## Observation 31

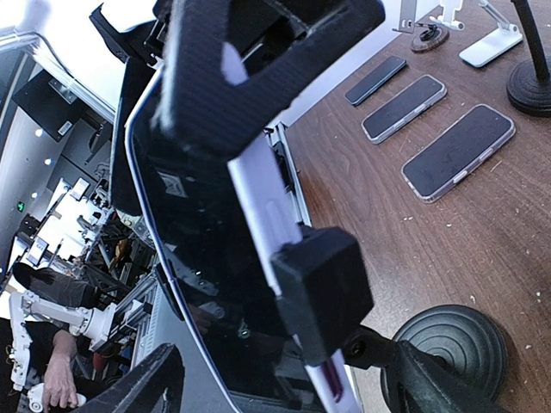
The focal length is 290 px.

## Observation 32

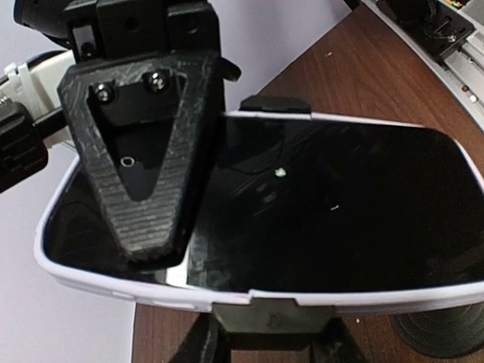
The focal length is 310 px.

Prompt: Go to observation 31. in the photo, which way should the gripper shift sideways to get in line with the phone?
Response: Right.

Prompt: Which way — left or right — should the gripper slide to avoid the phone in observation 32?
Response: Left.

